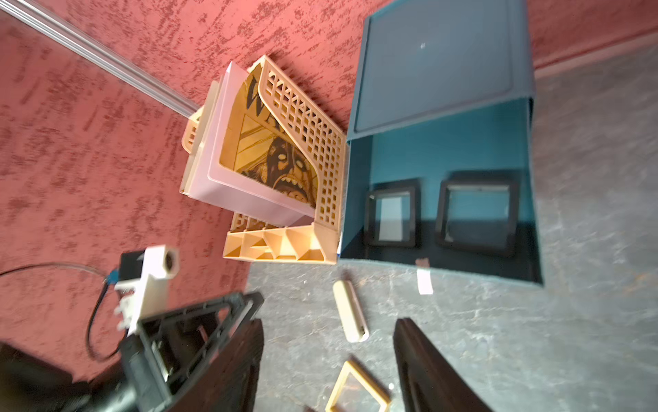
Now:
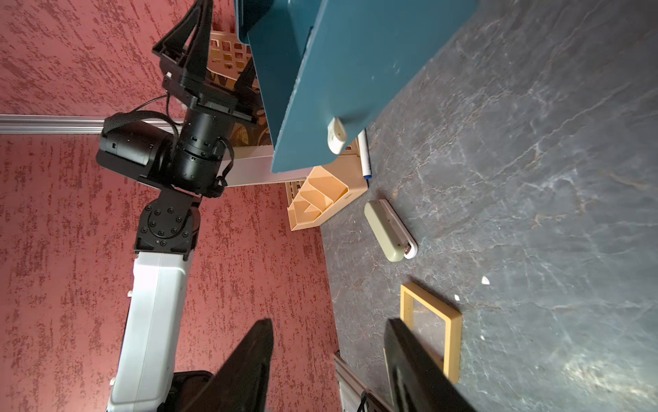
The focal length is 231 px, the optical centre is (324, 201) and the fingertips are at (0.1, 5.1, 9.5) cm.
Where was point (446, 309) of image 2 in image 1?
[381, 393]
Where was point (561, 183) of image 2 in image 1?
[483, 339]
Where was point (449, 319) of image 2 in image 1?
[385, 403]
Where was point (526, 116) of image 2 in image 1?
[476, 291]
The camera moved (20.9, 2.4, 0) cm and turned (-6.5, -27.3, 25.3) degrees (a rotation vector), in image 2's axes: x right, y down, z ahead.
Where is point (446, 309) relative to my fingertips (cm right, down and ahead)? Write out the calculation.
In image 1: (381, 393)
Lens distortion: small
With the camera's turn undone = (381, 393) rotated by (6.5, 27.3, -25.3) degrees = (616, 334)
Disparity in x = 616 - 446 = 170 px
Pixels from centre = 616 - 324 = 292 px
Depth = (focal length × move right - pixels from centre × move ahead) / disparity = (231 × 20.9 - 292 × 0) / 170 = (4827.9 - 0) / 170 = 4827.9 / 170 = 28.4 cm
Right of the camera ≈ 15.1 cm
Down from the camera ≈ 12.4 cm
Offset = (right, down, depth) - fingertips = (15.1, 12.4, 28.4) - (0.1, 5.1, 9.5) = (15.0, 7.3, 18.9) cm
If I closed now, would that point be between the fingertips? no
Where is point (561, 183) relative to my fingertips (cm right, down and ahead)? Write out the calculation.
In image 1: (483, 339)
Lens distortion: small
With the camera's turn undone = (483, 339) rotated by (6.5, 27.3, -25.3) degrees = (826, 228)
Disparity in x = 826 - 561 = 265 px
Pixels from centre = 826 - 324 = 502 px
Depth = (focal length × move right - pixels from centre × move ahead) / disparity = (231 × 20.9 - 502 × 0) / 265 = (4827.9 - 0) / 265 = 4827.9 / 265 = 18.2 cm
Right of the camera = (x - centre x) × depth / focal length = (561 - 324) × 18.2 / 231 = 18.7 cm
Down from the camera = (y - centre y) × depth / focal length = (183 - 201) × 18.2 / 231 = -1.4 cm
Offset = (right, down, depth) - fingertips = (18.7, -1.4, 18.2) - (0.1, 5.1, 9.5) = (18.6, -6.5, 8.7) cm
If I closed now, would that point be between the fingertips? no
